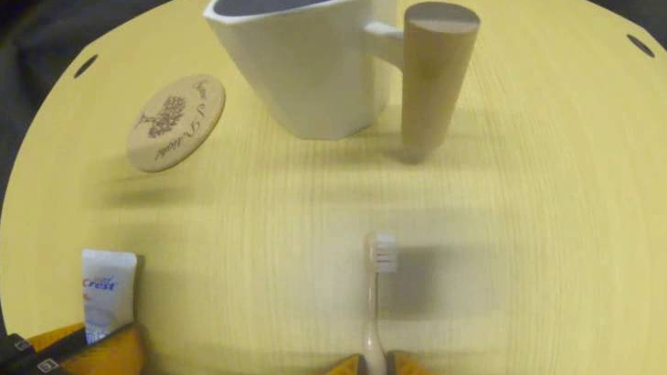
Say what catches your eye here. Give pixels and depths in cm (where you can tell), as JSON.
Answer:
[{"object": "toothpaste", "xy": [108, 290]}, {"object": "white cup", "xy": [305, 47], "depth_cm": 10.1}, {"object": "toothbrush", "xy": [374, 352], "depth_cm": 12.4}, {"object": "wooden handle", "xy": [434, 69], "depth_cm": 8.3}, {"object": "coaster", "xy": [174, 123], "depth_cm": 20.1}]

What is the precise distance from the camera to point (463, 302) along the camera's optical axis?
0.128 m

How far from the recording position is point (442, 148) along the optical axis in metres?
0.164

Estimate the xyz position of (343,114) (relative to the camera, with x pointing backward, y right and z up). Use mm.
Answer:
(-153, 4, 44)

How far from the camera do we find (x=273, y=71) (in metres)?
0.117

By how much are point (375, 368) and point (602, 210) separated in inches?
7.12

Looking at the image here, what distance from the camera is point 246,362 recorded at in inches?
5.24

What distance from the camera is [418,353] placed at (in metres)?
0.122

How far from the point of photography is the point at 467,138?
0.164 m

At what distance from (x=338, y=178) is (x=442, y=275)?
0.271 ft

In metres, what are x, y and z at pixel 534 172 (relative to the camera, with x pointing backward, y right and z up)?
(-0.149, 0.121, 0.016)

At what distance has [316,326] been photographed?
0.446 feet

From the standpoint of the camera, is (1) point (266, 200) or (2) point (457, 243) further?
(1) point (266, 200)

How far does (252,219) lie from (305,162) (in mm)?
48

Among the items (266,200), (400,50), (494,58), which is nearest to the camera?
(400,50)

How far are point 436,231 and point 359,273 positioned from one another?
0.047 m

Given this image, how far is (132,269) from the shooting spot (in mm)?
155

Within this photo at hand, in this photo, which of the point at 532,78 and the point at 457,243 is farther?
the point at 532,78
